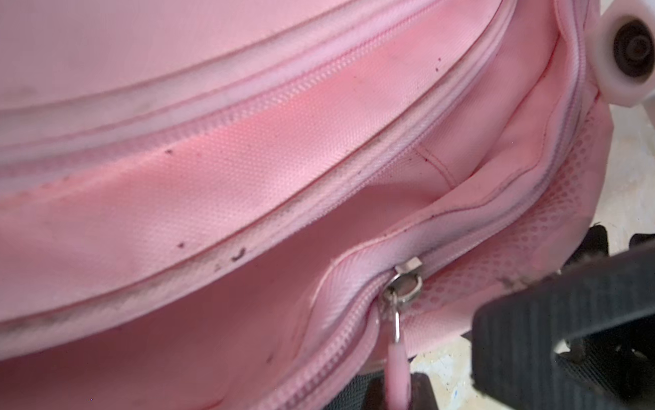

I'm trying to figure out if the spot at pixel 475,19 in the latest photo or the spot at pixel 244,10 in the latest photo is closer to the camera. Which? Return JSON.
{"answer": "spot at pixel 244,10 in the latest photo"}
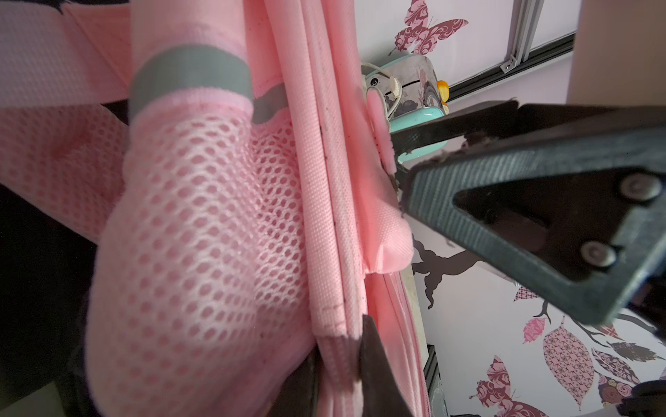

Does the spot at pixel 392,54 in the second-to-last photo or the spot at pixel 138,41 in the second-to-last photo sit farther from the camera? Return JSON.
{"answer": "spot at pixel 392,54 in the second-to-last photo"}
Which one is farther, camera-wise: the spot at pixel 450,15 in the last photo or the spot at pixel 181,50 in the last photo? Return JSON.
{"answer": "spot at pixel 450,15 in the last photo"}
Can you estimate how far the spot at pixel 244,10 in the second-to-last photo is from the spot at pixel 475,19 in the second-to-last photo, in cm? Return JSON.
{"answer_cm": 8.3}
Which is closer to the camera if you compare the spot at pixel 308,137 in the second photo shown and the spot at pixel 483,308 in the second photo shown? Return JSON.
{"answer": "spot at pixel 308,137 in the second photo shown"}
